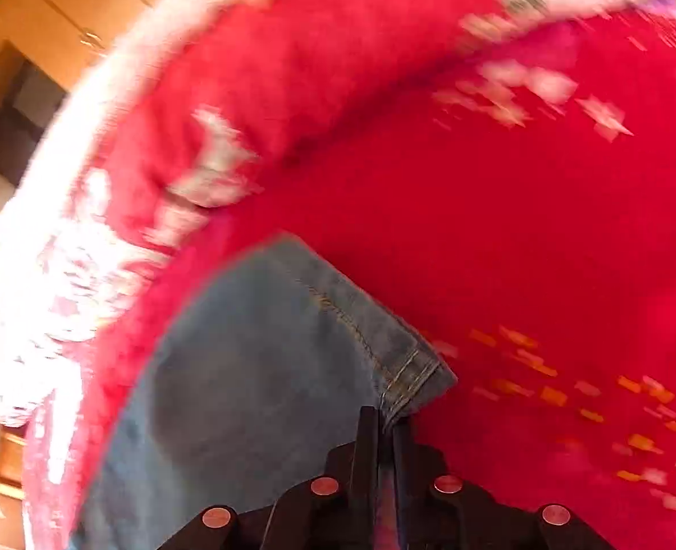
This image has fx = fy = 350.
Distance from the spot at (656, 366) to the spot at (102, 334)? Use cm. Leave out the unit.
Answer: 51.5
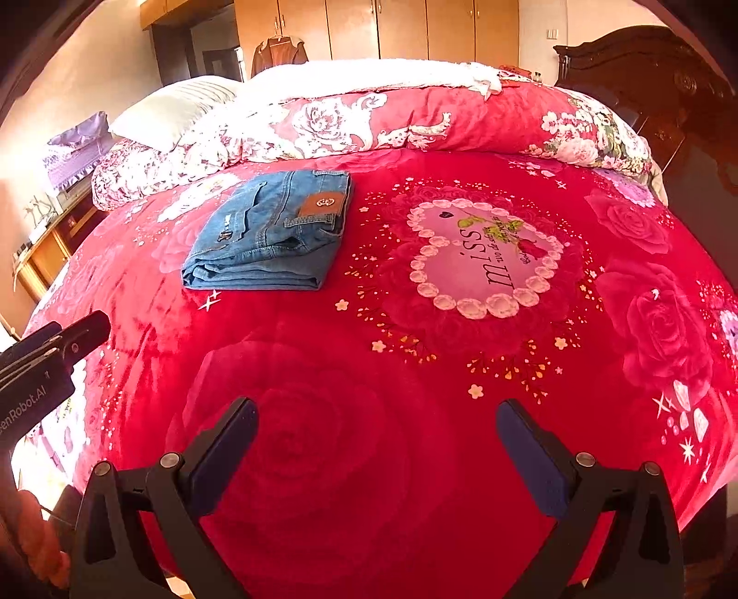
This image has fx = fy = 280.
Distance from the spot at (399, 502) to the spot at (201, 395)? Use cm. Leave out the unit.
Answer: 19.1
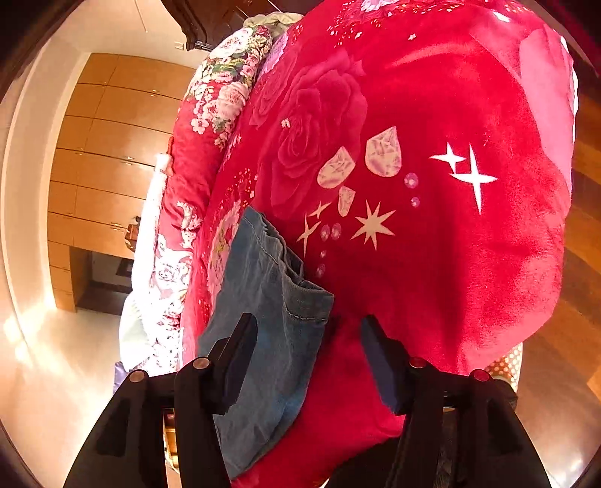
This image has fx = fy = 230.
Distance from the spot at (207, 183) to the spot at (288, 145)? Use cm. Leave out the unit.
Answer: 49.2
